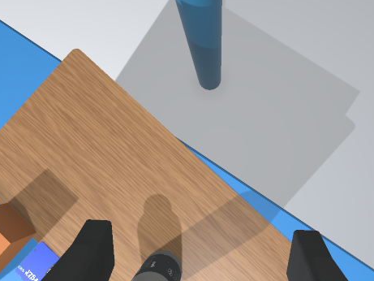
### dist the spot at pixel [215, 186] to the spot at pixel [138, 27] (centimetres)?
Around 104.7 centimeters, point to point.

### Guess how far the spot at pixel [287, 208] is from the lens. Measure in centimetres.
Approximately 118.7 centimeters.

### How far do you reckon the spot at pixel [344, 64] is from the spot at pixel [299, 97] (centimetres)?
Roughly 21.4 centimeters.

### I'd like the distance from the camera to the spot at pixel [270, 99]. Measure in centimetres.
About 121.3 centimeters.

### How far back is the spot at pixel [299, 97] relative to the spot at pixel [101, 208], as seen by the camera (centimetres)?
Around 78.5 centimeters deeper.

### Now find how far the spot at pixel [101, 208] is from the spot at pixel [287, 208]. Measure in centimetres.
Around 93.4 centimeters.

### How far into the scene is the spot at pixel [138, 27], counting from the camera (centimetres)?
That's 128.3 centimeters.

